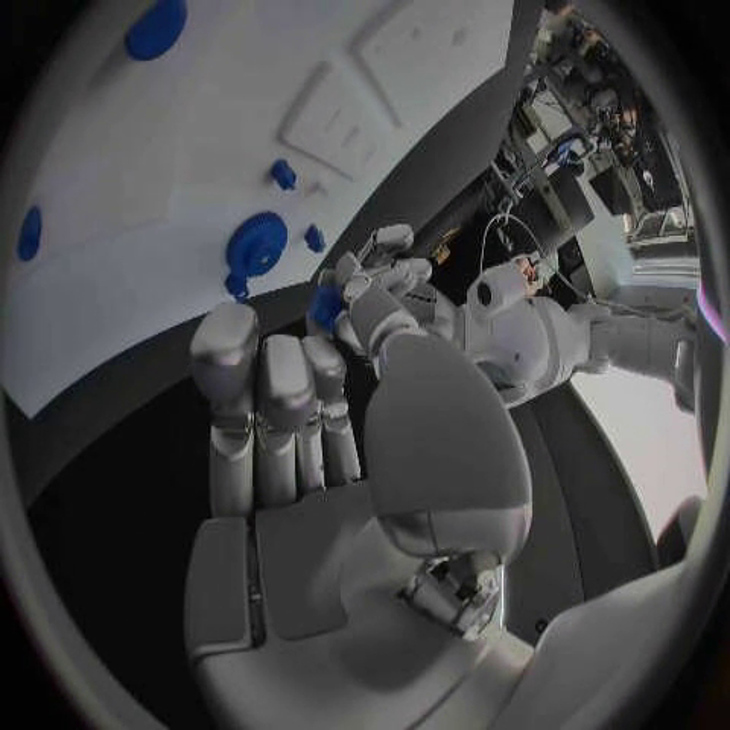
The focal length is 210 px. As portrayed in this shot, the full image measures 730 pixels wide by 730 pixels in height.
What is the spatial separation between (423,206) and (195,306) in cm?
46.6

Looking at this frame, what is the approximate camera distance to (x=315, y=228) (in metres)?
0.212

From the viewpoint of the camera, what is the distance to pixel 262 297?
272 mm

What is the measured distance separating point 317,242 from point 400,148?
0.132 m

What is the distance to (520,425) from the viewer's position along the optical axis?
178.0cm

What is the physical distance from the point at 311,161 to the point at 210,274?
0.384 feet

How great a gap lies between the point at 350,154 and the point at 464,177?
41.8 centimetres

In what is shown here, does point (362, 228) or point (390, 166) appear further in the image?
point (362, 228)

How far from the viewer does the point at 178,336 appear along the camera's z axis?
0.179 m

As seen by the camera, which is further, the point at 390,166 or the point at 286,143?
the point at 390,166

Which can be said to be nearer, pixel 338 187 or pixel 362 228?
pixel 338 187

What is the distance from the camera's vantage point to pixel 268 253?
0.165m

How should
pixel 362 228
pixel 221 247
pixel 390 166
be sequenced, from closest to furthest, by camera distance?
1. pixel 221 247
2. pixel 390 166
3. pixel 362 228

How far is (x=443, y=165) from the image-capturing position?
27.9cm

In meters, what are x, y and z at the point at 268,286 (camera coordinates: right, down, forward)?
(-0.121, -0.084, 0.253)

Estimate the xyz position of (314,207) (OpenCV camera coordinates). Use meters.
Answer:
(-0.046, -0.130, 0.186)

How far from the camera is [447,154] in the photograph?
0.820 feet

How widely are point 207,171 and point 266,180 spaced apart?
4.9 cm

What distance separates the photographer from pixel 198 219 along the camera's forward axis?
0.100 meters

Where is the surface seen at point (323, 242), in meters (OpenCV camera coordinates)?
(-0.041, -0.111, 0.216)

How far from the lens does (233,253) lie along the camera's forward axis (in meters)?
0.141

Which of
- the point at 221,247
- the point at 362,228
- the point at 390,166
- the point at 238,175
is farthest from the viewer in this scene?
the point at 362,228

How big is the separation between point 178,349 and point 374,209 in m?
0.321
